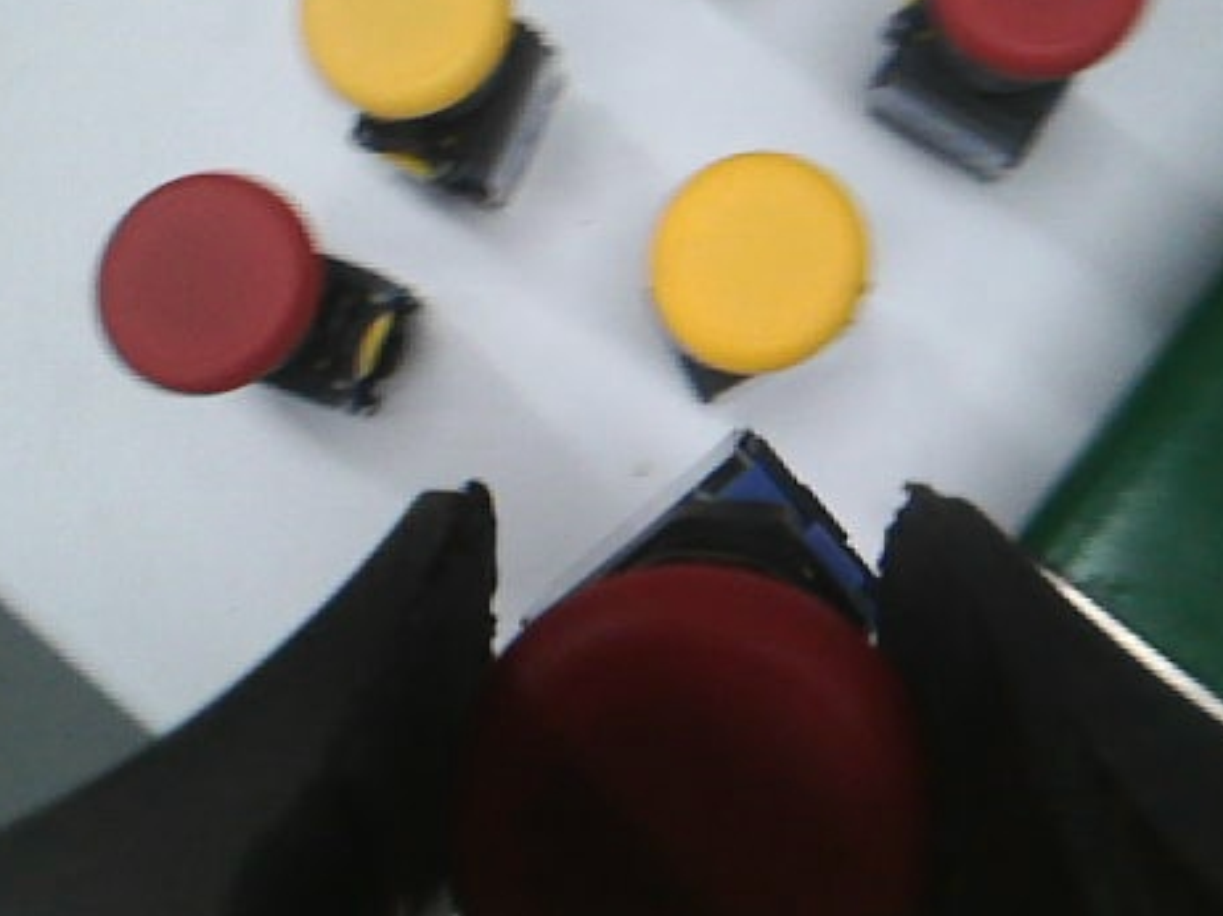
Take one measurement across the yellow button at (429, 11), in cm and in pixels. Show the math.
Physical span: about 3.6 cm
Edges: (303, 11), (509, 11)
Apparent span = 509 - 303 = 206 px
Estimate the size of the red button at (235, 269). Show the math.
Physical span: about 3.7 cm
Edges: (110, 332), (309, 233)
Apparent span = sqrt((309 - 110)^2 + (332 - 233)^2) = 222 px
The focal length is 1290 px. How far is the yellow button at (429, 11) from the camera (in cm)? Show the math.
Depth = focal length * physical span / apparent span = 1290 * 3.6 / 206 = 22.5 cm
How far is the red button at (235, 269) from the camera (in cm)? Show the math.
Depth = focal length * physical span / apparent span = 1290 * 3.7 / 222 = 21.5 cm
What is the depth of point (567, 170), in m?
0.30
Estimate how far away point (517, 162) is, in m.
0.29
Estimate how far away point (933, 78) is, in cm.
26.2
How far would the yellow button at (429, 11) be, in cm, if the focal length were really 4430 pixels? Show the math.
Depth = focal length * physical span / apparent span = 4430 * 3.6 / 206 = 77.4 cm
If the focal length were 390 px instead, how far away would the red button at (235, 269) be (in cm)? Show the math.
Depth = focal length * physical span / apparent span = 390 * 3.7 / 222 = 6.5 cm
